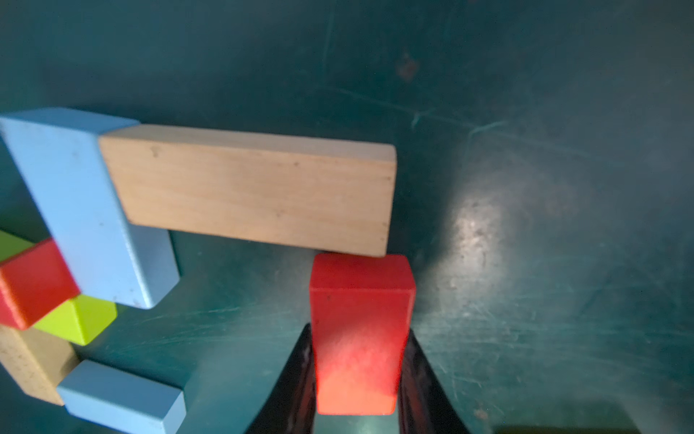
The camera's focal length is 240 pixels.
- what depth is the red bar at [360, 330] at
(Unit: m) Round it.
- 0.07 m
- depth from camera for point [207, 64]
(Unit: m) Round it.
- 0.06 m
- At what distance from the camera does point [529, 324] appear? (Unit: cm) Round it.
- 8 cm
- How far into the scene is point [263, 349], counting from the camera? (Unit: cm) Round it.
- 11 cm
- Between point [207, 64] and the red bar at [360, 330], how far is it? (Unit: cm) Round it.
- 8 cm
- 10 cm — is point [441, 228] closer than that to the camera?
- Yes
